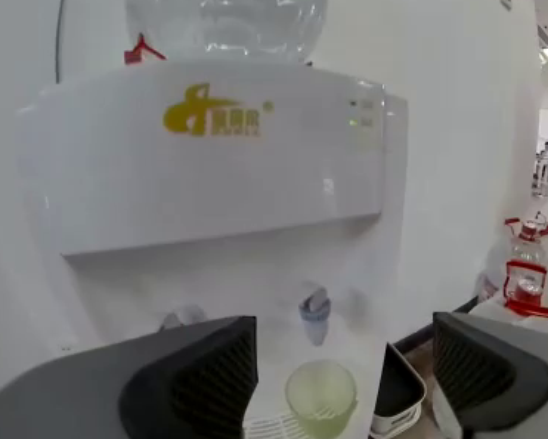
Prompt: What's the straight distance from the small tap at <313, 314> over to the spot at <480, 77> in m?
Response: Measured point to point, the small tap at <313, 314> and the spot at <480, 77> are 0.858 meters apart.

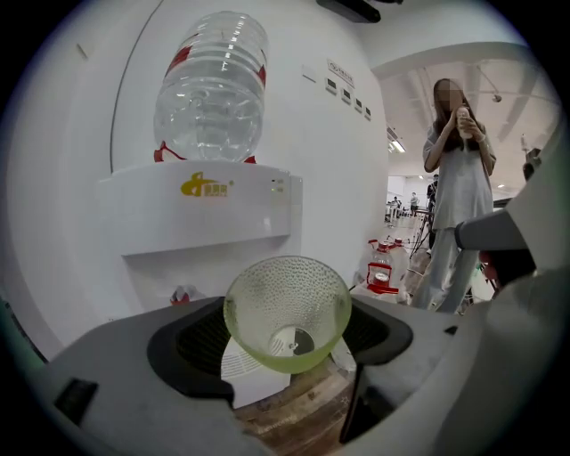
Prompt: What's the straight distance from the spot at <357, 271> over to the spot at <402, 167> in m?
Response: Measured point to point, the spot at <357, 271> and the spot at <402, 167> are 6.099 meters apart.

